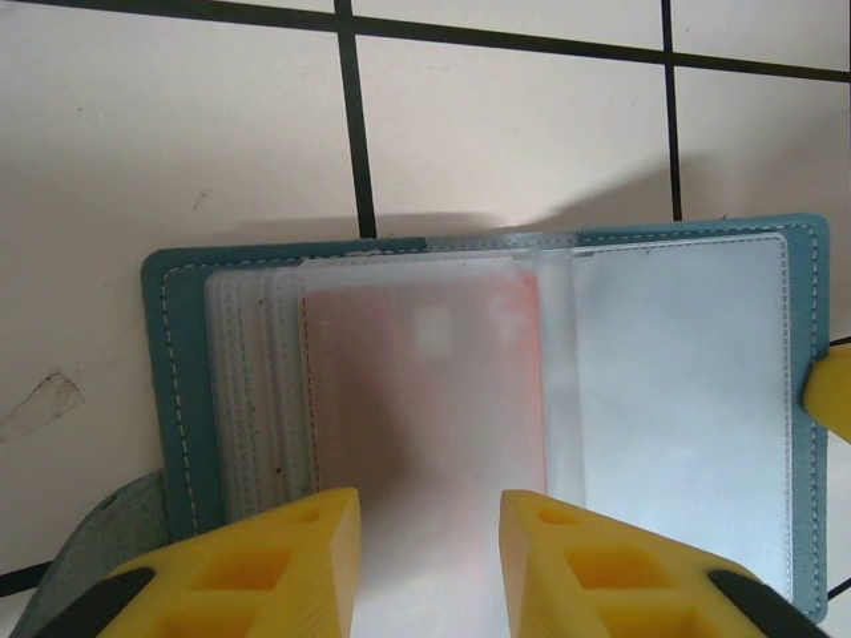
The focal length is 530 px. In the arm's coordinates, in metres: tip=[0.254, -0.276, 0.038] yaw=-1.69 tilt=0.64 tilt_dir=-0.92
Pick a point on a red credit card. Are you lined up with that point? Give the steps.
Red credit card: at (426, 399)
Going straight down, the gripper lands at: (397, 488)
Error right in the picture ≈ 0.007 m
Error up in the picture ≈ 0.017 m
Picture right, in the arm's axes = (cos(yaw), sin(yaw)) = (cos(-1.69), sin(-1.69)) = (-0.119, -0.993)
Picture up, in the arm's axes = (-sin(yaw), cos(yaw)) = (0.993, -0.119)
Move = error right * picture right + error up * picture up = 0.007 * (-0.119, -0.993) + 0.017 * (0.993, -0.119) = (0.016, -0.009) m
New position = tip + move = (0.254, -0.276) + (0.016, -0.009) = (0.270, -0.285) m
Distance to move = sqrt(0.016^2 + (-0.009)^2) = 0.018 m
Lined up (within 0.02 m)? 0.018 < 0.02, so yes
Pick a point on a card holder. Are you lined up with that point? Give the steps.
Card holder: at (692, 399)
Going straight down, the gripper lands at: (397, 488)
Error right in the picture ≈ 0.074 m
Error up in the picture ≈ 0.014 m
Picture right, in the arm's axes = (cos(yaw), sin(yaw)) = (cos(-1.69), sin(-1.69)) = (-0.119, -0.993)
Picture up, in the arm's axes = (-sin(yaw), cos(yaw)) = (0.993, -0.119)
Move = error right * picture right + error up * picture up = 0.074 * (-0.119, -0.993) + 0.014 * (0.993, -0.119) = (0.005, -0.075) m
New position = tip + move = (0.254, -0.276) + (0.005, -0.075) = (0.259, -0.351) m
Distance to move = sqrt(0.005^2 + (-0.075)^2) = 0.075 m
Lined up (within 0.02 m)? 0.075 >= 0.02, so no
